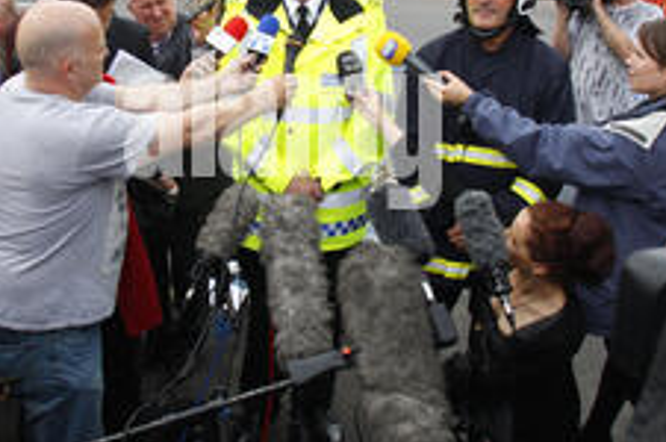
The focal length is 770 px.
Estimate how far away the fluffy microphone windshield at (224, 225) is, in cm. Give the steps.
Endpoints: (249, 184), (205, 259)
True size: about 27.8 cm
Size in the image = sqrt((249 - 205)^2 + (259 - 184)^2) = 87 px
Distance = focal length * true size / size in the image = 770 * 27.8 / 87 = 246.0 cm
